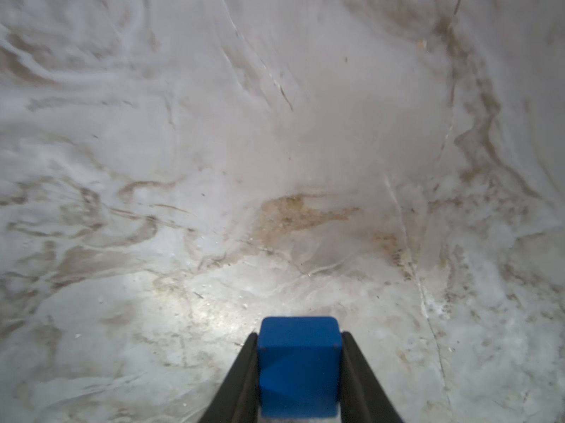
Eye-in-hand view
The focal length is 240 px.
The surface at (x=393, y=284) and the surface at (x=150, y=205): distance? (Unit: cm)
15.0cm
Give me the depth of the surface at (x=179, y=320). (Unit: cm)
15.0cm
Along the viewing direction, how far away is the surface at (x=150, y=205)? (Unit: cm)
14.2cm
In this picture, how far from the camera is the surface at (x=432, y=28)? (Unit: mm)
121mm
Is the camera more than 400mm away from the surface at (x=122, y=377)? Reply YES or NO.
NO
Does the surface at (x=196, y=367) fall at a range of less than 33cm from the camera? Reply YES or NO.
YES
